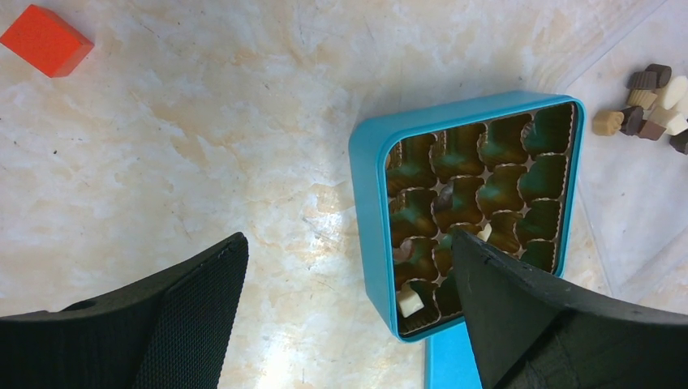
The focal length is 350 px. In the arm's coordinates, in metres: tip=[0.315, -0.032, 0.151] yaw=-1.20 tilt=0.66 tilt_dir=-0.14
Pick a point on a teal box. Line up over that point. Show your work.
Teal box: pixel (380, 133)
Where the gripper would land: (287, 170)
Gap right in the picture ≈ 0.058 m
Gap up in the picture ≈ 0.031 m
Picture right, in the arm's axes = (cos(yaw), sin(yaw)) = (cos(-1.20), sin(-1.20)) = (0.362, -0.932)
Picture up, in the arm's axes = (-sin(yaw), cos(yaw)) = (0.932, 0.362)
Move = gap right × picture right + gap up × picture up = 0.058 × (0.362, -0.932) + 0.031 × (0.932, 0.362) = (0.050, -0.043) m
Goal = tip + move = (0.315, -0.032) + (0.050, -0.043) = (0.365, -0.075) m
Distance to move = √(0.050² + (-0.043)²) = 0.066 m
Already lined up (within 0.02 m)? 0.066 ≥ 0.02, so no
